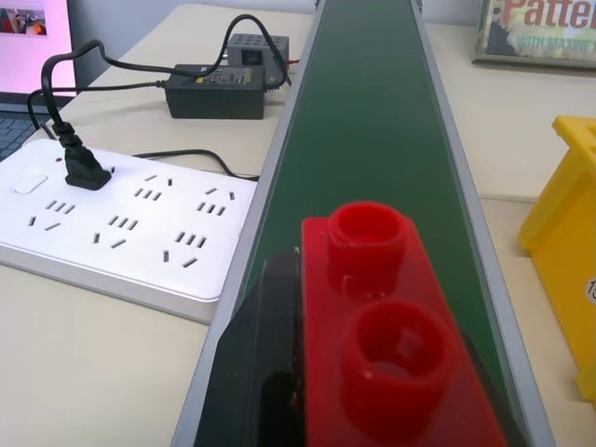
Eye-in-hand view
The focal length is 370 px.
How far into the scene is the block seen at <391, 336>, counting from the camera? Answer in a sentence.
Relative to the camera, the block seen at <391, 336> sits at a depth of 6.2 cm.

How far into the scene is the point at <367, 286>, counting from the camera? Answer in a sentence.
Relative to the camera, the point at <367, 286> sits at a depth of 6.6 cm.

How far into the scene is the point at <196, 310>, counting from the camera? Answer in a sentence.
Relative to the camera, the point at <196, 310> sits at a depth of 19.7 cm.

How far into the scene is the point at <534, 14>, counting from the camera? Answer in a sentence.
Relative to the camera, the point at <534, 14> sits at a depth of 44.8 cm.

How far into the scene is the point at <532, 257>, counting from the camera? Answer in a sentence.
Relative to the camera, the point at <532, 257> sits at a depth of 24.4 cm.

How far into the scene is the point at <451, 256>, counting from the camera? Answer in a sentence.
Relative to the camera, the point at <451, 256> sits at a depth of 15.0 cm.

